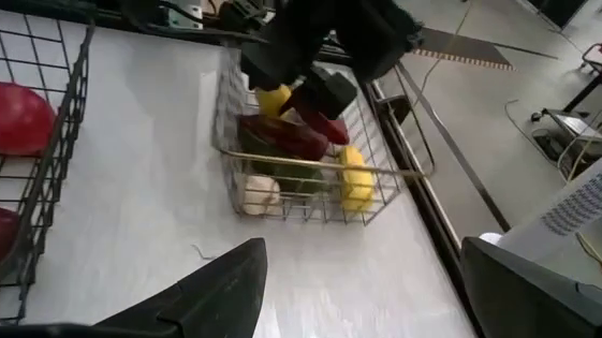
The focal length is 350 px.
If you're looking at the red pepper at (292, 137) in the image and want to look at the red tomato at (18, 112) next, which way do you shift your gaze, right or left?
left
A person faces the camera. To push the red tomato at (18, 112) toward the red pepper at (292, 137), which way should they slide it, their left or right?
left
